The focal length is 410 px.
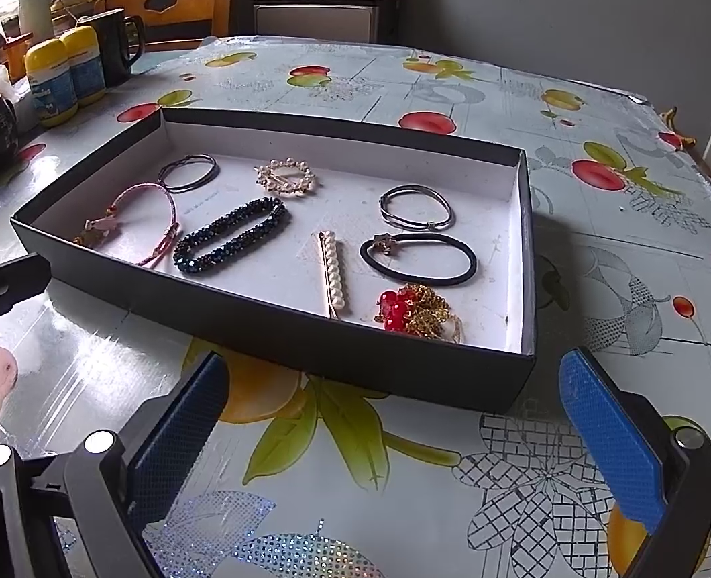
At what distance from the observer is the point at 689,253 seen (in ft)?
0.75

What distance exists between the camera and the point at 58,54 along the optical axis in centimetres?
34.9

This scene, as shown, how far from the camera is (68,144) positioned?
35.3cm

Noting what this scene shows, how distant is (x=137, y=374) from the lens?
172mm

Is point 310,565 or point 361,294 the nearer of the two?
point 310,565

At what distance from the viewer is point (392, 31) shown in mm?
1158

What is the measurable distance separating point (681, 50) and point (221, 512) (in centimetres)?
166.4

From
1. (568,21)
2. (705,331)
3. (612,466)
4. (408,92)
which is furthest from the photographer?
(568,21)

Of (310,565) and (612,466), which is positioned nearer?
(612,466)

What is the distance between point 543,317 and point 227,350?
6.15 inches

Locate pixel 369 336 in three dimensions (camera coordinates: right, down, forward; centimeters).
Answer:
(0.5, 1.6, 14.2)

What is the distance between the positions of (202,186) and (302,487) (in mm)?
219

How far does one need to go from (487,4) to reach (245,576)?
149.8 cm

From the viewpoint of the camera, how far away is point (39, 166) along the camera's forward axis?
0.32 m

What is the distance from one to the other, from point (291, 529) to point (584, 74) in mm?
1527

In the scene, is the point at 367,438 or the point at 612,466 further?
the point at 367,438

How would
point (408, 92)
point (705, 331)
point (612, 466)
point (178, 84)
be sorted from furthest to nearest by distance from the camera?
1. point (178, 84)
2. point (408, 92)
3. point (705, 331)
4. point (612, 466)

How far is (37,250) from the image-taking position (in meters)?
0.20

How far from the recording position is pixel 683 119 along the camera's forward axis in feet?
3.51

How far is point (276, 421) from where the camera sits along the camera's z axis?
0.16 meters

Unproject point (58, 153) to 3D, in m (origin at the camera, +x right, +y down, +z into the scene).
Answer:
(-0.324, -0.132, 0.341)

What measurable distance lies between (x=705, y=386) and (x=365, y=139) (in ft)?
0.86

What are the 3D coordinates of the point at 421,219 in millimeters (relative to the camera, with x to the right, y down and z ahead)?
(41, -42, 250)
